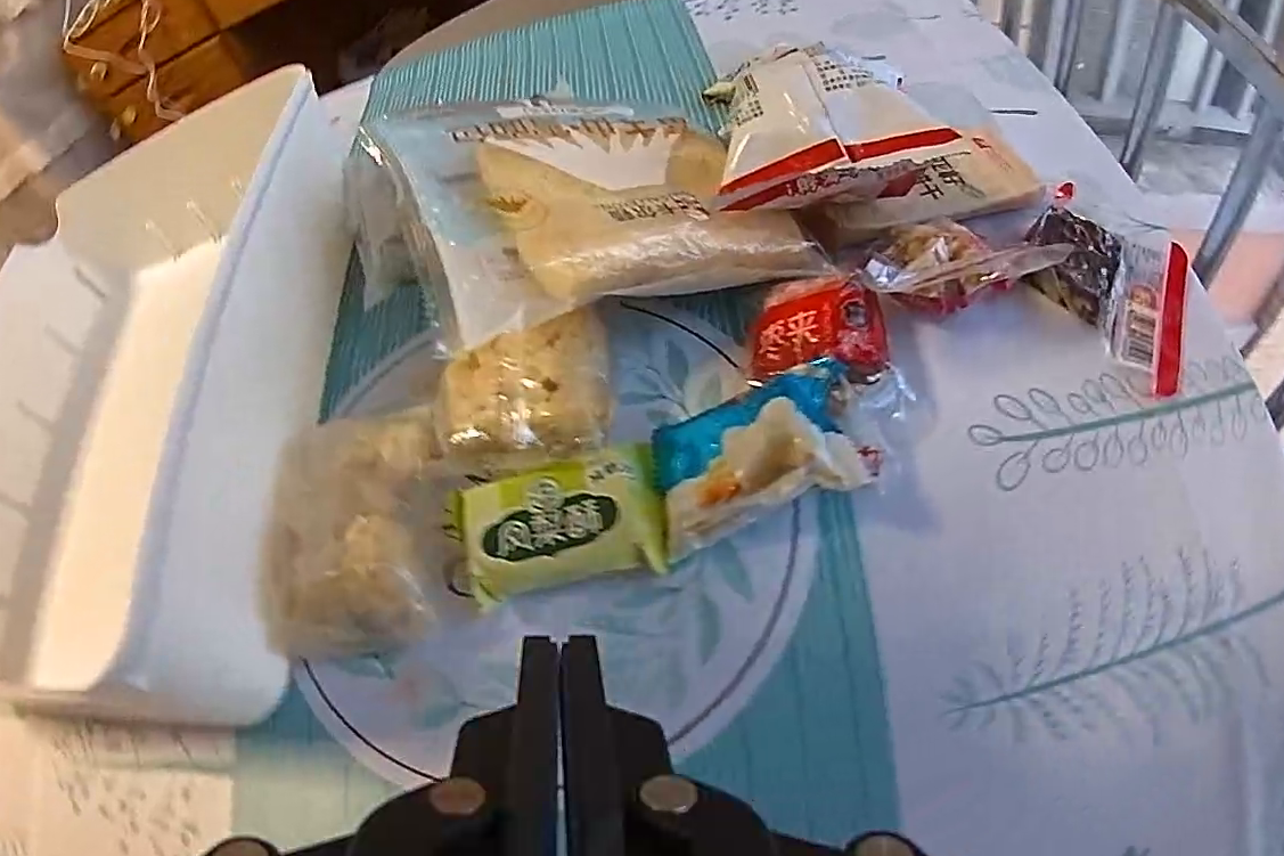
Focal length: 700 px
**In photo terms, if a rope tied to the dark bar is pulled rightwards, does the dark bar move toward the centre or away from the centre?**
away from the centre

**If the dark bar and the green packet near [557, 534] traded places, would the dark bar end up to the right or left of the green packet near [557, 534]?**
left

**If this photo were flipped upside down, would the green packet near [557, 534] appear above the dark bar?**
yes

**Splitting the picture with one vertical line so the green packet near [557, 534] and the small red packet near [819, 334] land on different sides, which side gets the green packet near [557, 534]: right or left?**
left

